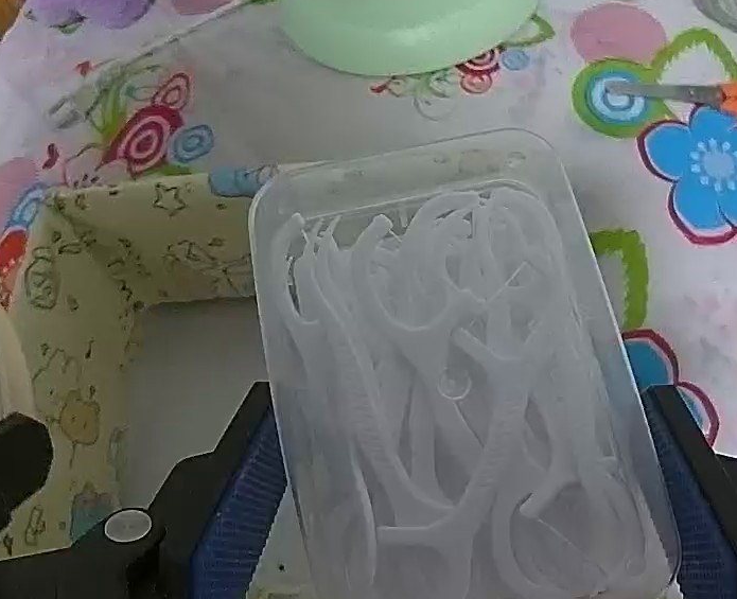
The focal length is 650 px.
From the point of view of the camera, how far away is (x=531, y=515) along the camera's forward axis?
0.097 m

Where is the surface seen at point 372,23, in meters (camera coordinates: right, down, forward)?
(-0.001, -0.159, 0.356)

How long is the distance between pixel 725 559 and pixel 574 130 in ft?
0.942

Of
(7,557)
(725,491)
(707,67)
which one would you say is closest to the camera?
(725,491)

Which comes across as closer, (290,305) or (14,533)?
(290,305)

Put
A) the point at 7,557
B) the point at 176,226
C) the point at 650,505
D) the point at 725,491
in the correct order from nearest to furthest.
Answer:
the point at 725,491 < the point at 650,505 < the point at 7,557 < the point at 176,226

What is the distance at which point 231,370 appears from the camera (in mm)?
295

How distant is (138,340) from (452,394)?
9.38 inches

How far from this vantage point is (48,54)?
1.450 ft

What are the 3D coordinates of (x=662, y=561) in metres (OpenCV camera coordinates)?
(0.048, 0.046, 0.096)

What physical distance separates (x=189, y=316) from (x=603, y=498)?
0.246 metres

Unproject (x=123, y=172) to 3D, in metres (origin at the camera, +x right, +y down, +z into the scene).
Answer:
(-0.150, -0.073, 0.372)

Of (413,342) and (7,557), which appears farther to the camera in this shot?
(7,557)

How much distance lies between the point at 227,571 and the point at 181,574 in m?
0.011

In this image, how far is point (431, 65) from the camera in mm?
353

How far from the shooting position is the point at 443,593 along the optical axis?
0.315ft

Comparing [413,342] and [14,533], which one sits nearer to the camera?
[413,342]

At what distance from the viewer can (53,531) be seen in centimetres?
22.7

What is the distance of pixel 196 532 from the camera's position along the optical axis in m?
0.079

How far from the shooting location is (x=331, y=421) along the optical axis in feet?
0.345

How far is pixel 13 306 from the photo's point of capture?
0.227 metres

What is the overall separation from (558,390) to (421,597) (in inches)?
1.58

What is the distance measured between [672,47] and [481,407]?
32.2 centimetres
